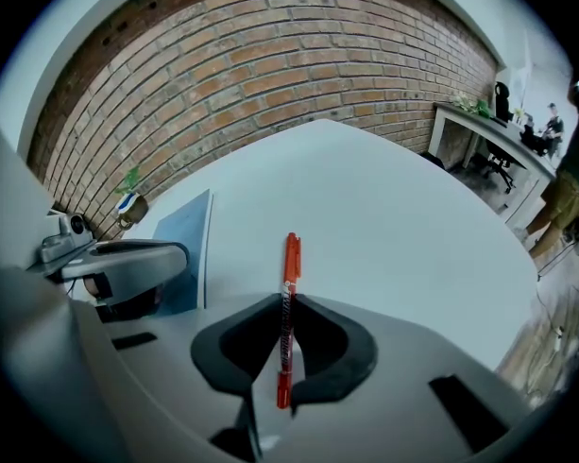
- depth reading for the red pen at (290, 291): 11.9 centimeters
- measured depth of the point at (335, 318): 6.9 centimeters
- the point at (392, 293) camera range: 9.6 centimeters
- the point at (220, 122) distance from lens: 39.7 centimeters
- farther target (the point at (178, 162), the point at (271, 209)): The point at (178, 162)
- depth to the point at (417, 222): 12.0 centimeters
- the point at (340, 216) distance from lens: 15.0 centimeters
